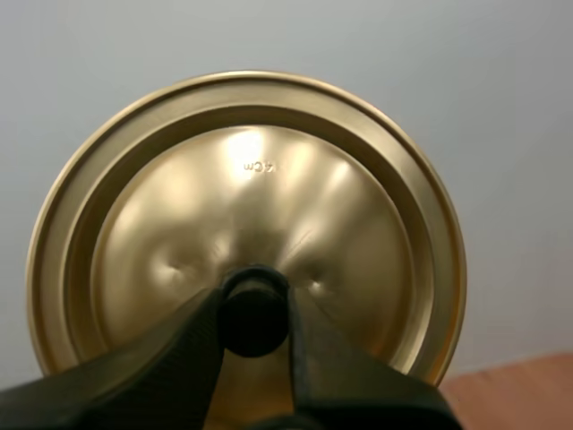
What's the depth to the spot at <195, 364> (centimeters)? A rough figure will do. 9 cm.
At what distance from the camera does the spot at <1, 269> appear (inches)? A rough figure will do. Estimated at 14 in.
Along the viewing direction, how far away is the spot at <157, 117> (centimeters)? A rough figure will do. I'd estimate 15 cm.
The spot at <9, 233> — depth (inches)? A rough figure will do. Roughly 14 in from the viewpoint.
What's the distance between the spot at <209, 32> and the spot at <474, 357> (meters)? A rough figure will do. About 0.48 m.
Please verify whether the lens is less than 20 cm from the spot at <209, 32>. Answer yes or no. No.
